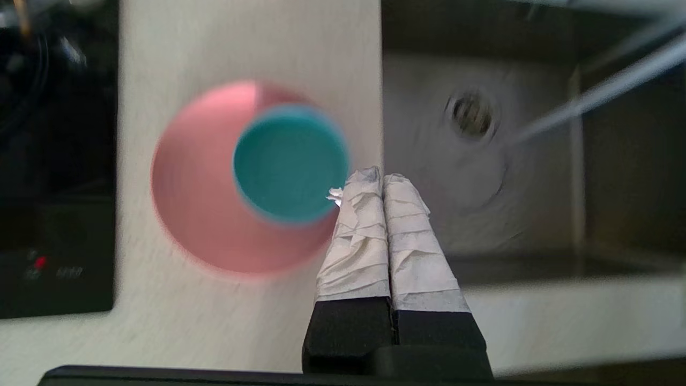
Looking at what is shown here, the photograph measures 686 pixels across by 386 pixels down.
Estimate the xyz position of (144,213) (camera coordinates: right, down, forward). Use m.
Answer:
(-0.215, 0.017, 0.374)

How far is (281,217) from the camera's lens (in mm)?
371

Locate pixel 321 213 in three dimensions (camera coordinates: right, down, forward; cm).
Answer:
(-2.5, 1.7, 38.2)

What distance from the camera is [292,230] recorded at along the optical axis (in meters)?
0.397

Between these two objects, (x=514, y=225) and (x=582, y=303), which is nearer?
(x=582, y=303)

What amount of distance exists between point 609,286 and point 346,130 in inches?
17.24

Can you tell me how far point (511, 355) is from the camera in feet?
1.467

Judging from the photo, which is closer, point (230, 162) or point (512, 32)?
point (230, 162)

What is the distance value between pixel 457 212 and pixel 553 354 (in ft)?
0.990

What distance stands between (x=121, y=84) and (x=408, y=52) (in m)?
0.493

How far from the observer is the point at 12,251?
0.343 metres

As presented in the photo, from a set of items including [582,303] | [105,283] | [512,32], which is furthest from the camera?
[512,32]

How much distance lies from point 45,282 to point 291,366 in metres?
0.268

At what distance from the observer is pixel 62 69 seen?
362 millimetres

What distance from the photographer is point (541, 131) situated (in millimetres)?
774

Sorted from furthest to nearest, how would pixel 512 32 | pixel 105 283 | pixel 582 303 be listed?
pixel 512 32 → pixel 582 303 → pixel 105 283

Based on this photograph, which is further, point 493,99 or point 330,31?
point 493,99

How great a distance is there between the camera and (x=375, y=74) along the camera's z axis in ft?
1.350

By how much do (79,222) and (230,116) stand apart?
0.624 feet

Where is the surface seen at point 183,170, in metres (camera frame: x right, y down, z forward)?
(-0.170, -0.029, 0.369)

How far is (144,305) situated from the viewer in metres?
0.367

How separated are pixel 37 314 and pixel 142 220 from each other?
0.131 m

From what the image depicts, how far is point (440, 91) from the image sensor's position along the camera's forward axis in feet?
2.373
